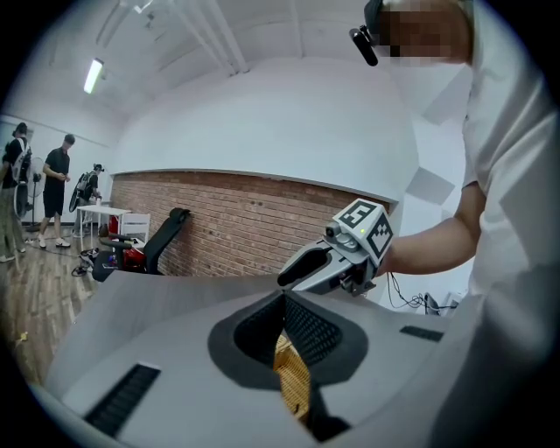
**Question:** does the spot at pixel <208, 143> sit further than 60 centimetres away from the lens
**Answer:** yes

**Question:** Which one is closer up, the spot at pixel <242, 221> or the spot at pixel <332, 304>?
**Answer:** The closer one is the spot at pixel <332, 304>.

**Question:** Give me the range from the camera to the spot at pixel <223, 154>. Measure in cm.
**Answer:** Depth: 106.1 centimetres.

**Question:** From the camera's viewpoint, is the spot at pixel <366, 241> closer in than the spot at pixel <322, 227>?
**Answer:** yes

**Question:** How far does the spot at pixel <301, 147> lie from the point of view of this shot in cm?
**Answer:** The camera is 93.5 centimetres from the spot at pixel <301, 147>.

